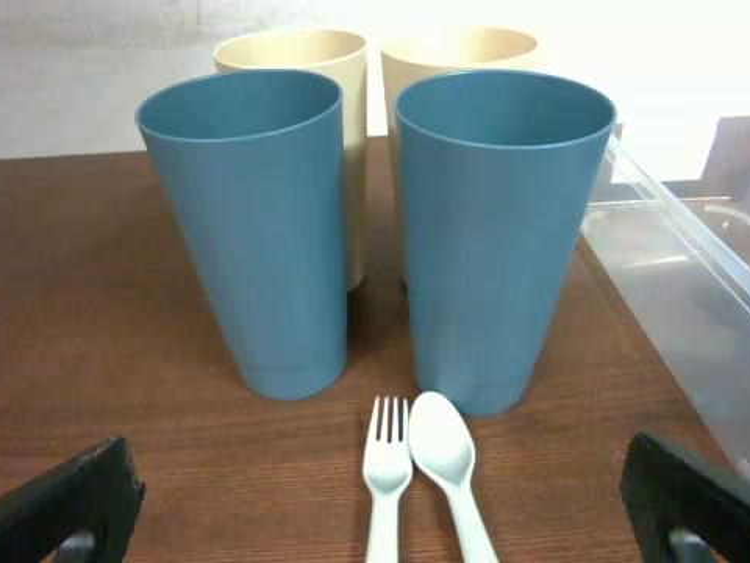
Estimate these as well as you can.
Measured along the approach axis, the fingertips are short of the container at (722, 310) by 5.3 inches.
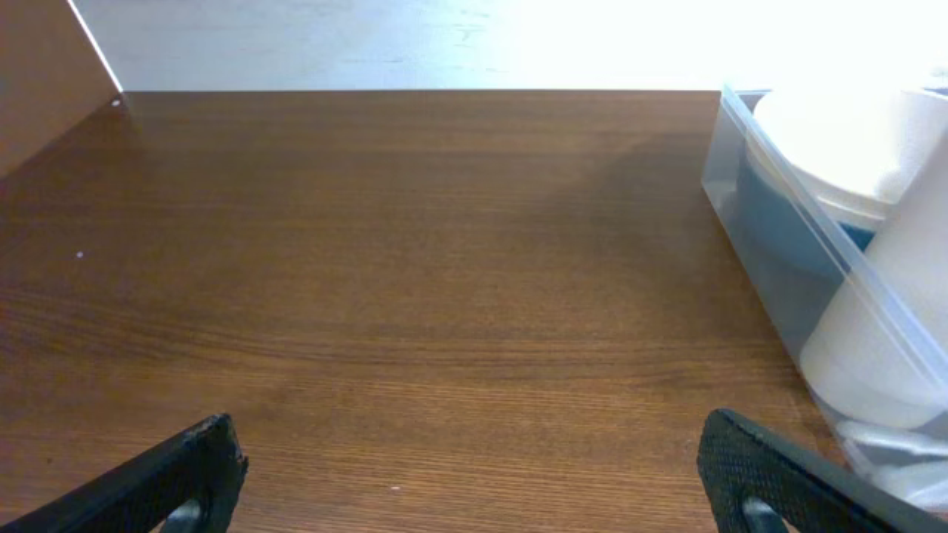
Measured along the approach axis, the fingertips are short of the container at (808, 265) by 7.1 inches.
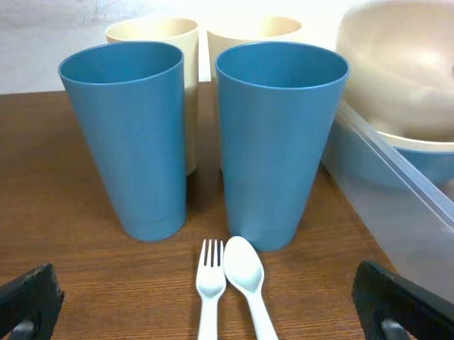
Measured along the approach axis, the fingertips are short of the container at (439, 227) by 3.8 inches.
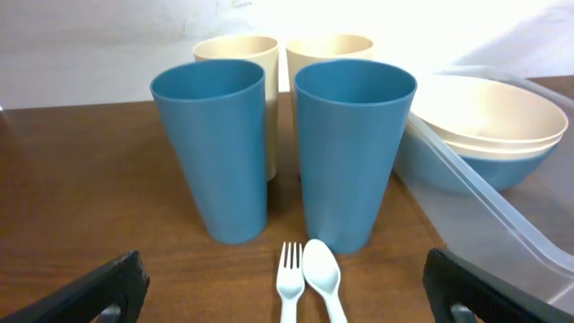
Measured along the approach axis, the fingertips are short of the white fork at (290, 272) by 5.0 inches.
